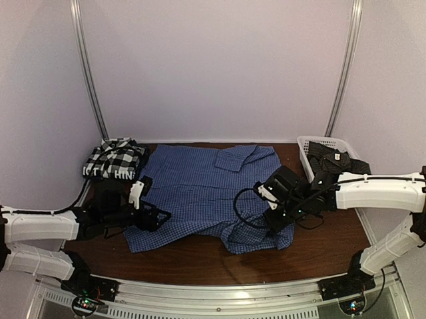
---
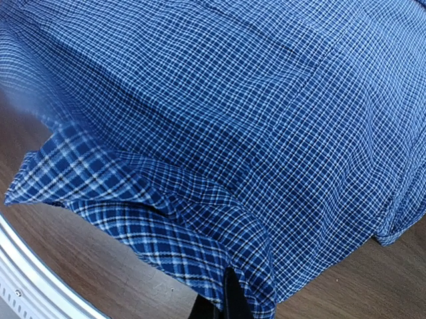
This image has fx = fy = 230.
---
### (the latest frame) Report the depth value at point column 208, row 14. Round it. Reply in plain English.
It's roughly 19 centimeters from the lens.

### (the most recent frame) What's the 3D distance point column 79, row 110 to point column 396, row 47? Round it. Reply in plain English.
Roughly 36 centimeters in a straight line.

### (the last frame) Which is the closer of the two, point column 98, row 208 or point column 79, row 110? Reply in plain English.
It's point column 98, row 208.

